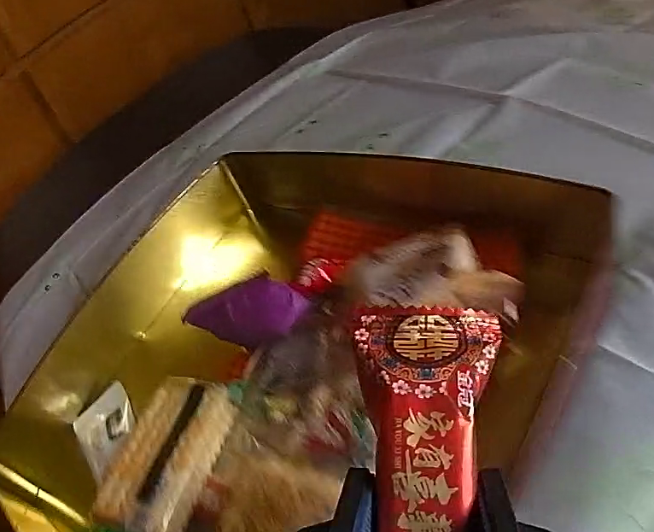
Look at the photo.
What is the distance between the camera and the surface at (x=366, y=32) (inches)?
~23.1in
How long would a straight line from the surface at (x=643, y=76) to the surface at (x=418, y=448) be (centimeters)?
~40.0cm
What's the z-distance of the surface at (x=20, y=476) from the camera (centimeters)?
~27.3cm
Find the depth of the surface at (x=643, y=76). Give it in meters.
~0.358m
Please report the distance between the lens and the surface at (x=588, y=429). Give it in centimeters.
~18.8cm
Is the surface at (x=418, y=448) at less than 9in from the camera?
yes
